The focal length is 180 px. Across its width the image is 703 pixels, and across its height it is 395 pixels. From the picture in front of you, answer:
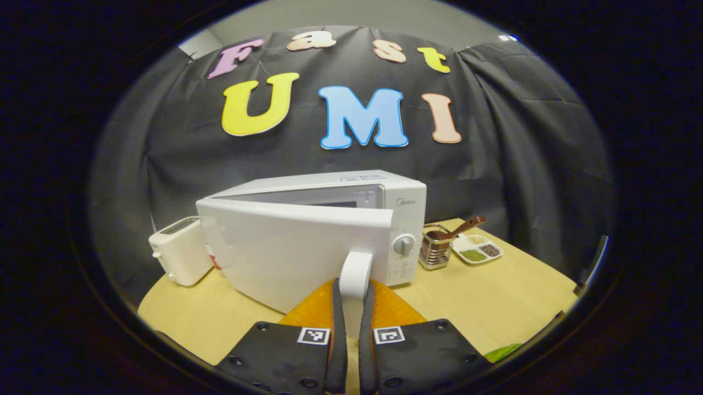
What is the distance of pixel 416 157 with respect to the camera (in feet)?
2.271

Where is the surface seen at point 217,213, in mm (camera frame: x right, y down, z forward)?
(-179, 19, 182)

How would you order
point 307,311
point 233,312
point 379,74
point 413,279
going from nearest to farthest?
1. point 307,311
2. point 233,312
3. point 413,279
4. point 379,74

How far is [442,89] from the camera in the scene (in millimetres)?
668

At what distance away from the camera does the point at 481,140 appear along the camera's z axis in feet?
2.376

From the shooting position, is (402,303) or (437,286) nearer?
(402,303)

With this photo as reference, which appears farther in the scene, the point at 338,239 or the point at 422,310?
the point at 422,310

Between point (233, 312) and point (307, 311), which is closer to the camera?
point (307, 311)

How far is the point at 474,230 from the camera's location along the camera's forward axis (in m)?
0.599

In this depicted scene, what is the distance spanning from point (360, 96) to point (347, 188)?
0.586 m

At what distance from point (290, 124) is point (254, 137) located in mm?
153

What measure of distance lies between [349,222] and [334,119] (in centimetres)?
62.0

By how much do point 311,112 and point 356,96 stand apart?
20.6 centimetres

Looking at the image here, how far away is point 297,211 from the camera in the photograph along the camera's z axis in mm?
149

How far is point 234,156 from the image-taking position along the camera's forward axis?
0.553 metres

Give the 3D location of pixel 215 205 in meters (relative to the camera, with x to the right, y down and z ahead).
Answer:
(-0.181, 0.007, 0.181)

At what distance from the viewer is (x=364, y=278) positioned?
0.379ft

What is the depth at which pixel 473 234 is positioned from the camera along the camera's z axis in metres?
0.558

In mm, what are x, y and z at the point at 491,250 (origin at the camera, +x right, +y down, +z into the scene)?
(457, 187, 418)

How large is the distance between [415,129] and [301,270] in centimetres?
74.7

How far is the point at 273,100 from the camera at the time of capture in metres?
0.540

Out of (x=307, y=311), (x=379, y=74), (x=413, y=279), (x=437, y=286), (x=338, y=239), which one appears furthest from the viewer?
(x=379, y=74)

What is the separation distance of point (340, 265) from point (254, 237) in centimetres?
10.3
